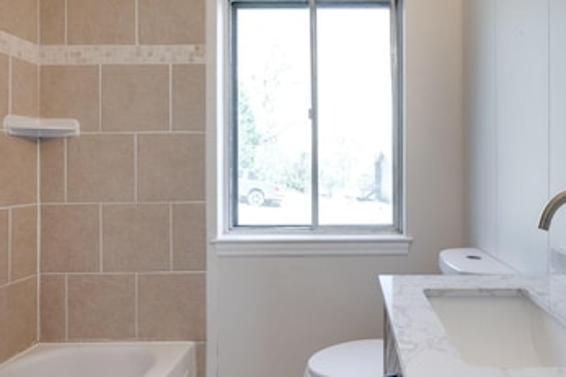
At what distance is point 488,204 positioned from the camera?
1516 millimetres

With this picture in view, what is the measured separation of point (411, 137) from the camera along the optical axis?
1859mm

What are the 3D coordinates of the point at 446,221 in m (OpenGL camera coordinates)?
(0.76, -0.15, -1.86)

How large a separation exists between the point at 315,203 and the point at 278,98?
1.81 feet

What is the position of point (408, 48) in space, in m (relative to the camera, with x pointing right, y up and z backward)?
(0.58, 0.64, -1.83)

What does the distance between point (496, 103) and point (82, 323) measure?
6.61 feet

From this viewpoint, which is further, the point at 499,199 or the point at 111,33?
the point at 111,33

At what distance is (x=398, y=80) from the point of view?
1978 mm

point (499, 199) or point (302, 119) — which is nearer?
point (499, 199)

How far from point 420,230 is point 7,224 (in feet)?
5.72

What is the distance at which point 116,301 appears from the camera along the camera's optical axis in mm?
2078

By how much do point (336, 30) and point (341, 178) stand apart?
29.1 inches

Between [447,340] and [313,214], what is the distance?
1382 mm

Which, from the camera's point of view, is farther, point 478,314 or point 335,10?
point 335,10

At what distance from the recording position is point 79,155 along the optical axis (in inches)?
81.1

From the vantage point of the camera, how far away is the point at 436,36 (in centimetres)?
181

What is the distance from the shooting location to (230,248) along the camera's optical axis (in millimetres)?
1983

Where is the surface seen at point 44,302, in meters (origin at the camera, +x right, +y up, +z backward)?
(-1.05, -0.51, -2.12)

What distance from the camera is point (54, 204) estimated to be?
2.09 m

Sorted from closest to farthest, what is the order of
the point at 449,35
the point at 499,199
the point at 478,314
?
the point at 478,314
the point at 499,199
the point at 449,35

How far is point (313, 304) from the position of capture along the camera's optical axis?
1.95m

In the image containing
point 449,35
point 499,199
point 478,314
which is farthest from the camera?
point 449,35

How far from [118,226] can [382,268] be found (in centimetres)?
121
